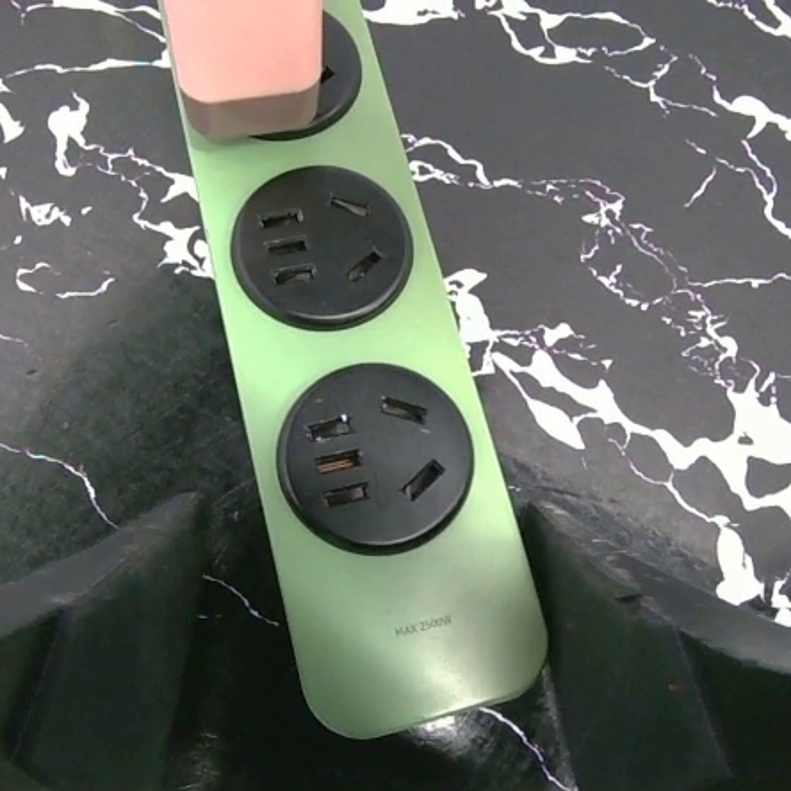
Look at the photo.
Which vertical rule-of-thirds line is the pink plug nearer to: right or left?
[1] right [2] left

2

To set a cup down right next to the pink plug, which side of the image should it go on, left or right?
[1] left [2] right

1

